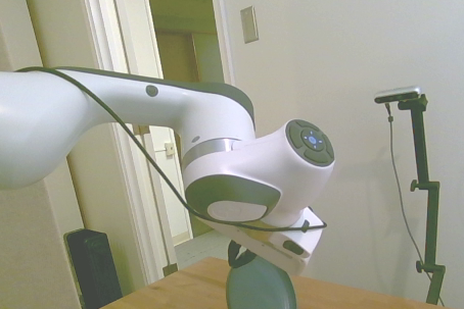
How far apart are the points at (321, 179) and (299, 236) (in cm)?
12.3
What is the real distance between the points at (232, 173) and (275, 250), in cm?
21.4
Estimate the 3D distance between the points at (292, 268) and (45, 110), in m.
0.407
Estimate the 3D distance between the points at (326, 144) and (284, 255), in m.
0.215
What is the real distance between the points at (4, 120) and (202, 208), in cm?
20.5
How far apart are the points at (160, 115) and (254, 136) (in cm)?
11.8
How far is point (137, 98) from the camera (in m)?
0.462
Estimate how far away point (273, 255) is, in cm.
63.6
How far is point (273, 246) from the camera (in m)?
0.623
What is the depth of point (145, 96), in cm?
46.6
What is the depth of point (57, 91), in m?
0.388
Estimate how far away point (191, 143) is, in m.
0.473
